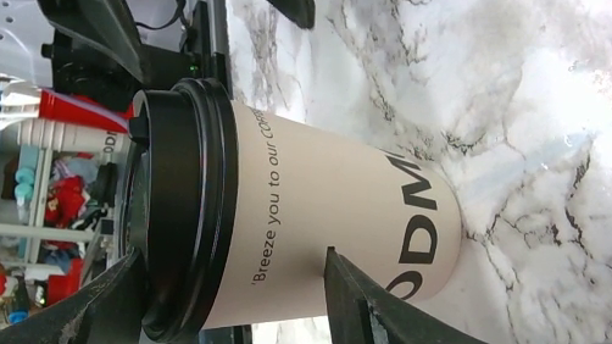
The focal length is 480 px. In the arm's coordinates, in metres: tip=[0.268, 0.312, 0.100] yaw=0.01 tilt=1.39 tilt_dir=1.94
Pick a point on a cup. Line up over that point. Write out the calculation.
Cup: at (241, 193)
Spot straight below the gripper: (426, 280)
Gap right in the picture ≈ 0.021 m (measured in the arm's xy plane; from this camera angle, the point appears left of the landing spot)
Gap up in the picture ≈ 0.016 m
Picture right, in the arm's axes = (cos(yaw), sin(yaw)) = (cos(0.01), sin(0.01)) = (1.000, 0.010)
Picture up, in the arm's axes = (-sin(yaw), cos(yaw)) = (-0.010, 1.000)
Move = gap right · picture right + gap up · picture up = 0.021 · (1.000, 0.010) + 0.016 · (-0.010, 1.000) = (0.021, 0.016) m
New position = tip + move = (0.268, 0.312) + (0.021, 0.016) = (0.289, 0.328) m
Length of the move = √(0.021² + 0.016²) = 0.026 m
Lined up before moving (within 0.02 m)? 0.026 ≥ 0.02, so no
